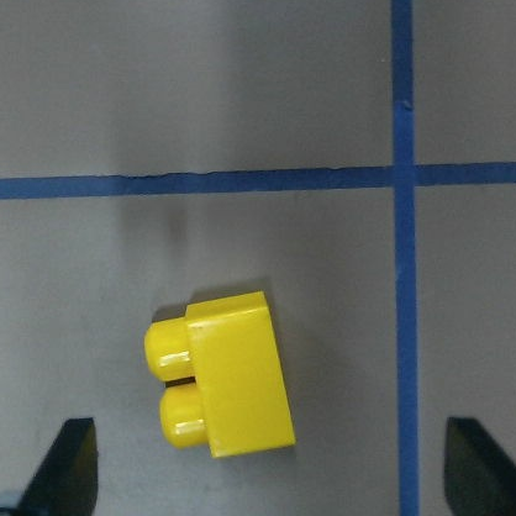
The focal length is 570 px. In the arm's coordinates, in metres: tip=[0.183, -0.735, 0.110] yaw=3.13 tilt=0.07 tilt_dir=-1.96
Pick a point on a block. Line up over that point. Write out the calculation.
Block: pixel (225, 374)
Where the gripper would land: (255, 348)
Error right in the picture ≈ -0.014 m
Error up in the picture ≈ -0.011 m
Picture right, in the arm's axes = (cos(yaw), sin(yaw)) = (cos(3.13), sin(3.13)) = (-1.000, 0.012)
Picture up, in the arm's axes = (-sin(yaw), cos(yaw)) = (-0.012, -1.000)
Move = error right × picture right + error up × picture up = -0.014 × (-1.000, 0.012) + (-0.011) × (-0.012, -1.000) = (0.014, 0.011) m
Target = tip + move = (0.183, -0.735) + (0.014, 0.011) = (0.197, -0.724) m
Distance to move = √(0.014² + 0.011²) = 0.018 m
Lined up already (within 0.02 m)? 0.018 < 0.02, so yes
